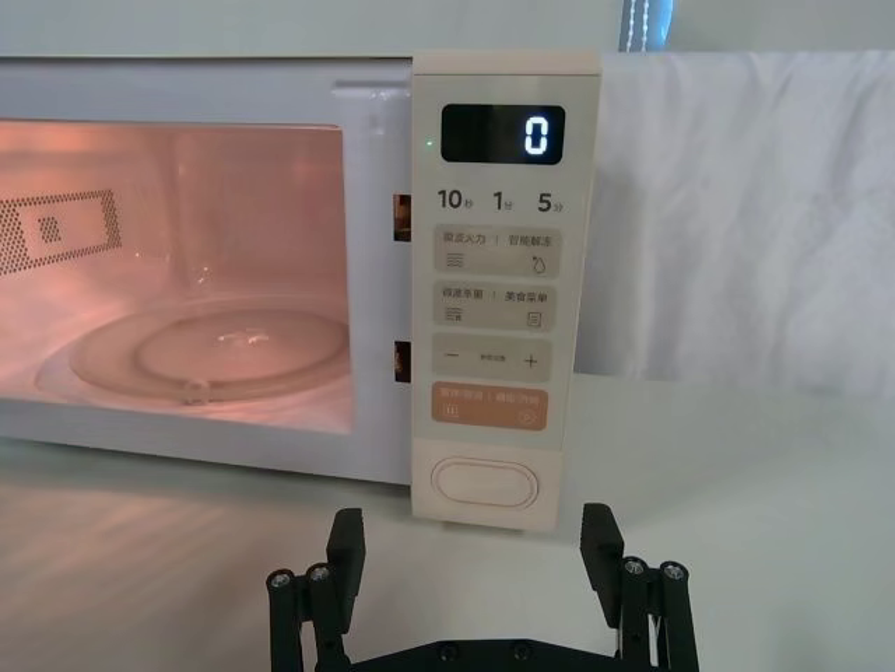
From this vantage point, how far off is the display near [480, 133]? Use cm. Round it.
The display near [480, 133] appears at a camera distance of 24 centimeters.
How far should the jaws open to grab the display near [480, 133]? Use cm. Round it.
Edge to edge, the display near [480, 133] spans 2 centimeters.
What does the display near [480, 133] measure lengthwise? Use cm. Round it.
A ruler laid along the display near [480, 133] would read about 5 centimeters.
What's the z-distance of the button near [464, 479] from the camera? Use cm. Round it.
The camera sees the button near [464, 479] at a depth of 30 centimeters.
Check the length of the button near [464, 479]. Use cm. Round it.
The longest side of the button near [464, 479] is approximately 6 centimeters.
